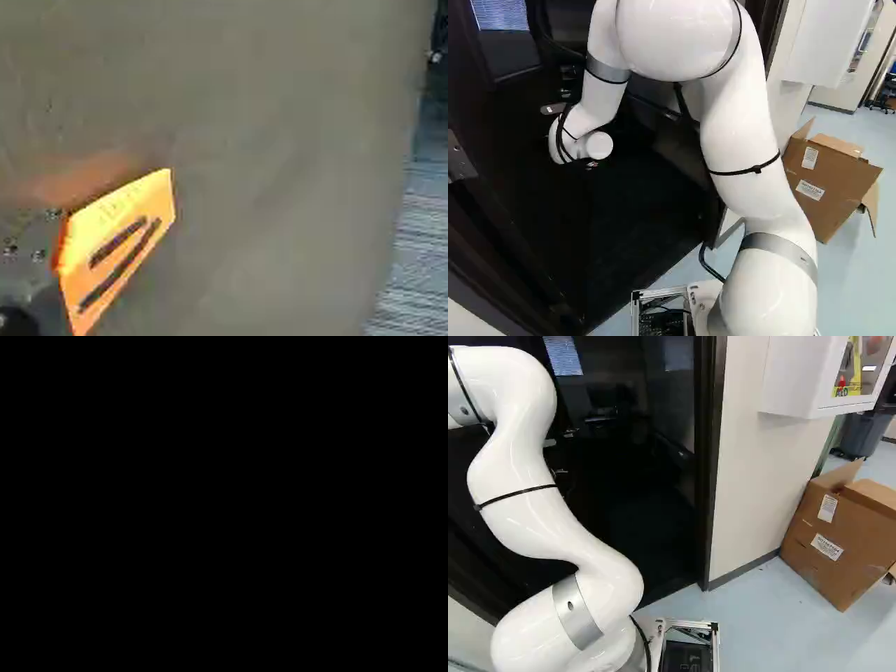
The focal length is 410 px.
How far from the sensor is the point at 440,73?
159.6cm

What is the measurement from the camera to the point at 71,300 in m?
0.14

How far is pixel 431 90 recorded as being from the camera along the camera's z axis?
4.996 ft

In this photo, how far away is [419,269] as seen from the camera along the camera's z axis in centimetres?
107.0

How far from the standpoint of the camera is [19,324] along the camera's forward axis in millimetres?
126
